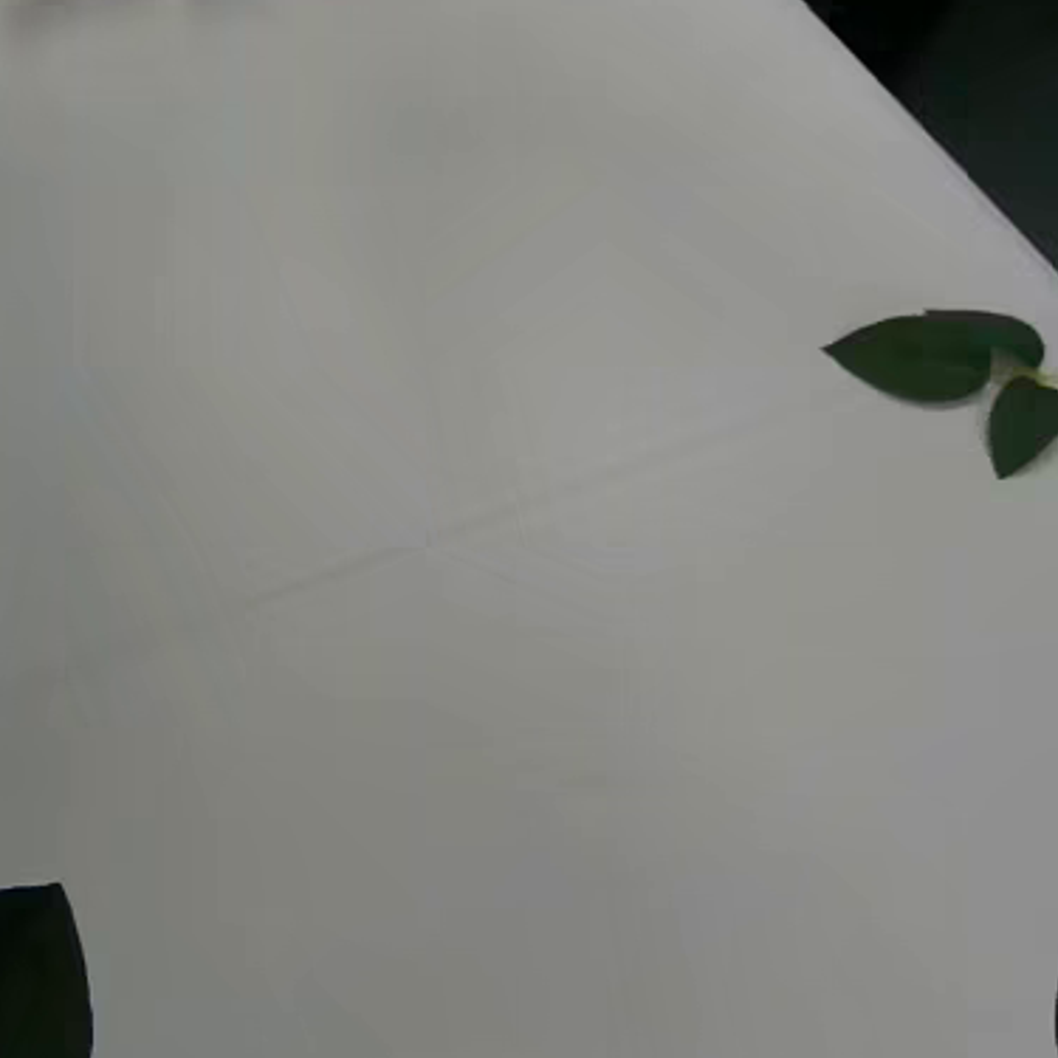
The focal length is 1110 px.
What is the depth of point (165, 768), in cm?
38.8
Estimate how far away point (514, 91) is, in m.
0.625
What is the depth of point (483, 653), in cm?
42.3
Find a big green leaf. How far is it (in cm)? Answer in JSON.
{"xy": [1025, 418], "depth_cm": 50.3}
